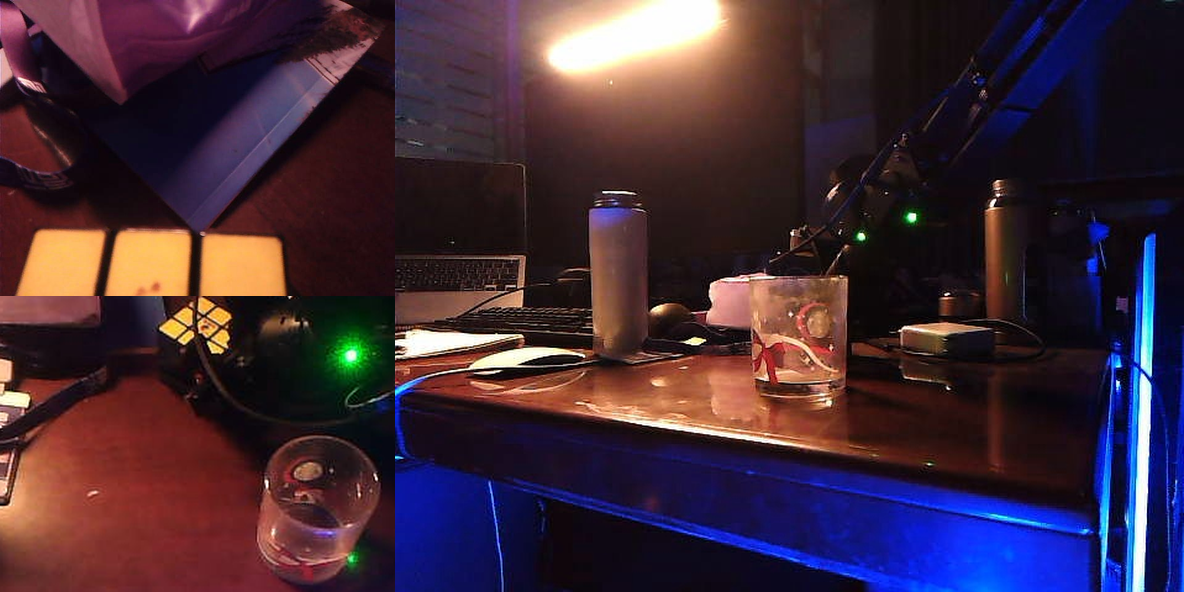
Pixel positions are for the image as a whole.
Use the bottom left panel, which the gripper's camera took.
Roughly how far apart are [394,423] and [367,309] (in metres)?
0.191

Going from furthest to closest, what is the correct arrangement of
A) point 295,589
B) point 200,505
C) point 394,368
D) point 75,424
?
point 75,424, point 200,505, point 295,589, point 394,368

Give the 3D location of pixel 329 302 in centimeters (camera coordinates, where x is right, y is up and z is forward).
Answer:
(8.5, 9.0, 42.1)

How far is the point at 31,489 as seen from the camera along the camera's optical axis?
53.2 cm

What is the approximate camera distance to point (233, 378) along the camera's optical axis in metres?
0.516

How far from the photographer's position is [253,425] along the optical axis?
1.892 feet

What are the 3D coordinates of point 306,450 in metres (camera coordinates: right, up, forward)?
(0.076, -0.004, 0.452)

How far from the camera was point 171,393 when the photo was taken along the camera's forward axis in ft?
1.953

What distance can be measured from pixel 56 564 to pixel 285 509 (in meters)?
0.177

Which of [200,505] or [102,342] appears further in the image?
[102,342]

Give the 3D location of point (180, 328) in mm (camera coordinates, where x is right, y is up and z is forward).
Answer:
(-13, 92, 541)

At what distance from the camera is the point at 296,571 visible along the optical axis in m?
0.468

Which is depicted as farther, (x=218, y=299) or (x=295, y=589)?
(x=218, y=299)

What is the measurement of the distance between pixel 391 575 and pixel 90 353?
32.6 cm

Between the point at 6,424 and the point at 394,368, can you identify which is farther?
the point at 6,424

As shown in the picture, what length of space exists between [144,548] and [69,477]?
0.288 feet

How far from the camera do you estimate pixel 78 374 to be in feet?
1.977

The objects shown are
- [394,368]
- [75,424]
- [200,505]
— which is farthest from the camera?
[75,424]

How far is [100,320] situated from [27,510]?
20.1cm

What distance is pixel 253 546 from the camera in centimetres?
50.6

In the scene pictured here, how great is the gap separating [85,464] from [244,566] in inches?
6.16

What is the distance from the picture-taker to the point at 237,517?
0.521 m

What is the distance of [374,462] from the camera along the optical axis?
55.6 centimetres
